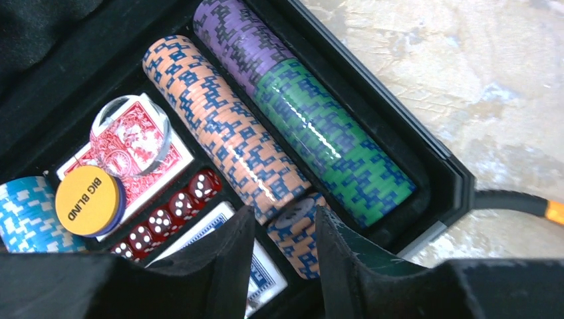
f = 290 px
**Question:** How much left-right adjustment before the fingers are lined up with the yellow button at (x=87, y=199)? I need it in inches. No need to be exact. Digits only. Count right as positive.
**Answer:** -5

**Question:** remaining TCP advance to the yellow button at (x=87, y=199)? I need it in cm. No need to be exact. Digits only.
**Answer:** 3

